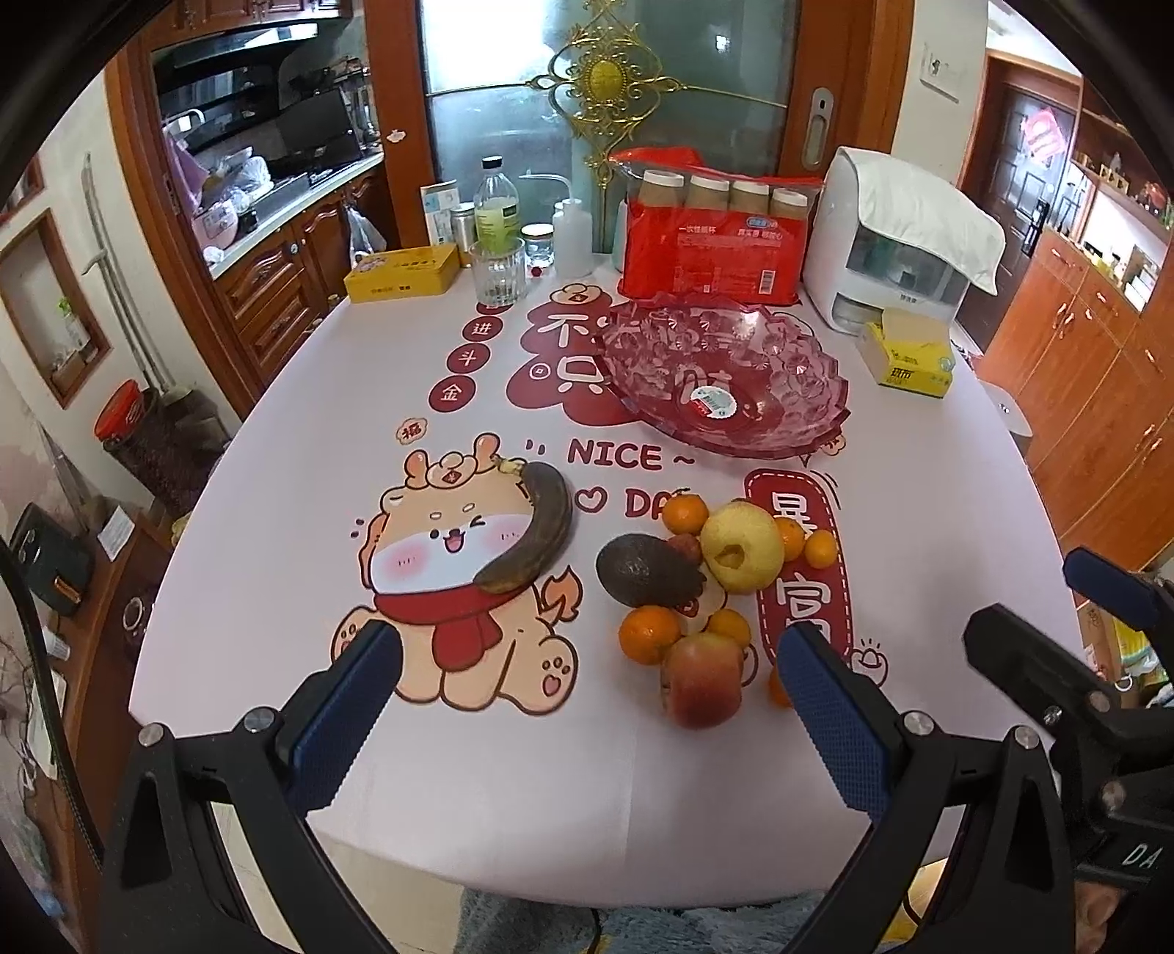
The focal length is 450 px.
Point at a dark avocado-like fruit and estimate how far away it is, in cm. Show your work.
Location: (642, 571)
Endpoints: (595, 569), (700, 572)
Span in pixels = √((700 − 595)² + (572 − 569)²) = 105 px
Real span ≈ 8.1 cm
Depth = focal length × real span / span in pixels = 450 × 8.1 / 105 = 34.7 cm
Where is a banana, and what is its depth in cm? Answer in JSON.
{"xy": [548, 531], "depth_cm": 36.2}
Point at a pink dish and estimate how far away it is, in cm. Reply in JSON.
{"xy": [731, 379], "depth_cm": 51.3}
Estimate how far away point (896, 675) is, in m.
0.305
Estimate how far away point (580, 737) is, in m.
0.293
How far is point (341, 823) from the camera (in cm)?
24.2
